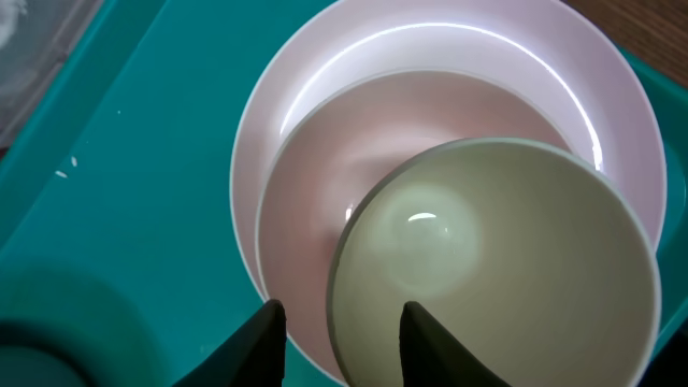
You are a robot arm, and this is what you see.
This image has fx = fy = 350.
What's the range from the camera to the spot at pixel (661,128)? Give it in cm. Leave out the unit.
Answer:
16.2
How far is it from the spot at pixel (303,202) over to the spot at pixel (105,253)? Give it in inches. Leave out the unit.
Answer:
4.6
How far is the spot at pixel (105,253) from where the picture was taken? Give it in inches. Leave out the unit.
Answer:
7.3
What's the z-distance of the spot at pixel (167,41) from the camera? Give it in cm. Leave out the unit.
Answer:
18.0
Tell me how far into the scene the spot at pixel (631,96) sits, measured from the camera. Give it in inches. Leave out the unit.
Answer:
5.8
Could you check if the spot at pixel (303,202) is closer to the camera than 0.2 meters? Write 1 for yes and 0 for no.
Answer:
1
